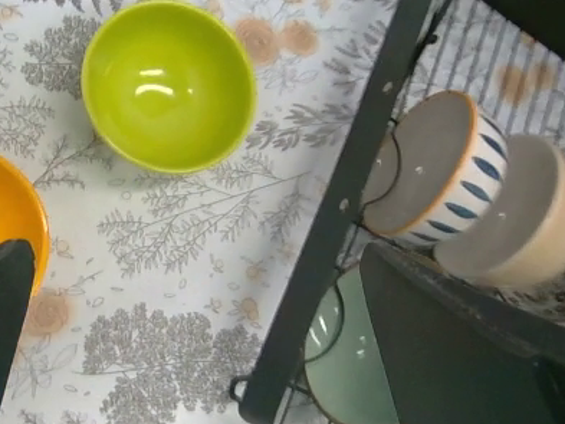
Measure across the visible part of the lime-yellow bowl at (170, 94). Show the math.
Physical span ≈ 10.7 cm
Edges: (168, 0), (168, 171)
Span in the image = 171 − 0 = 171 px
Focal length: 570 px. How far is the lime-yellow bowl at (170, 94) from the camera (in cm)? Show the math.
Distance from the camera = focal length × physical span / span in the image = 570 × 10.7 / 171 = 35.7 cm
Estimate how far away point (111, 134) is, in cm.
35.0
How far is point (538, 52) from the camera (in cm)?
53.1
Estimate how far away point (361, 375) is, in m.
0.38
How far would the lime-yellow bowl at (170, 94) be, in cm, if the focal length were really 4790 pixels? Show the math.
Distance from the camera = focal length × physical span / span in the image = 4790 × 10.7 / 171 = 299.7 cm
